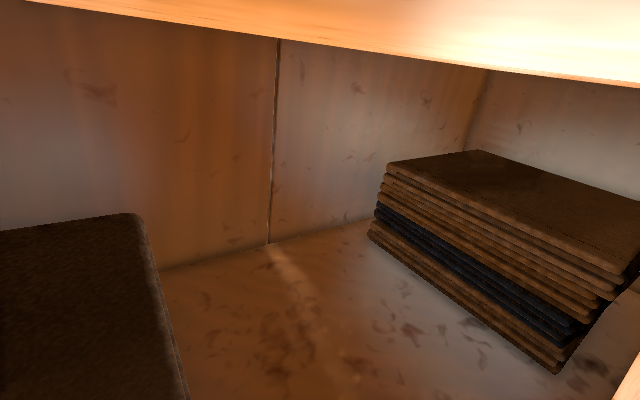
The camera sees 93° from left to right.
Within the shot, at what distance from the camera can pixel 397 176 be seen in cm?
52.6

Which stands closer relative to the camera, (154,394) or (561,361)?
(154,394)

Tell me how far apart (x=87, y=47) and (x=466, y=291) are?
552 millimetres

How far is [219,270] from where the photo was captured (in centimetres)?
47.0

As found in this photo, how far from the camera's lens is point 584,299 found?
0.34 m

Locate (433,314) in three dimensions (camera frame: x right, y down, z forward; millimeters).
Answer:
(164, 165, 442)

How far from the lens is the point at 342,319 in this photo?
0.41 m

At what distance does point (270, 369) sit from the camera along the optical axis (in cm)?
33.7

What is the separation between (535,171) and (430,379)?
46.5 cm

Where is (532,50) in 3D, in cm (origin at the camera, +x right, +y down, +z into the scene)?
(6.0, -4.2, 8.6)

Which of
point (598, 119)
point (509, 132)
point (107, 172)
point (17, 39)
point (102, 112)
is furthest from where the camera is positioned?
point (509, 132)

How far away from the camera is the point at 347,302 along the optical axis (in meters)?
0.44

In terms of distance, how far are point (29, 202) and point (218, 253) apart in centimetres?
23.9

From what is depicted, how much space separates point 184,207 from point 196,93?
157mm

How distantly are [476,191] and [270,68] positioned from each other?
346 millimetres

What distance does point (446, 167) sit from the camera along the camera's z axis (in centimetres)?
54.9

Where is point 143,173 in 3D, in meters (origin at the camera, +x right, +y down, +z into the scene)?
(-0.221, -0.033, 0.383)

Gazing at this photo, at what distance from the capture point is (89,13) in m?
0.29

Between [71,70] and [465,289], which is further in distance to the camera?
[465,289]

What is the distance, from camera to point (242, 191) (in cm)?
47.3

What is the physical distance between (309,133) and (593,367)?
1.643 ft

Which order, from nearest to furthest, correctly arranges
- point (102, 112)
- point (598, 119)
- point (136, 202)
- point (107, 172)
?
point (102, 112) < point (107, 172) < point (136, 202) < point (598, 119)

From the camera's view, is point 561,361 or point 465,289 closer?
point 561,361
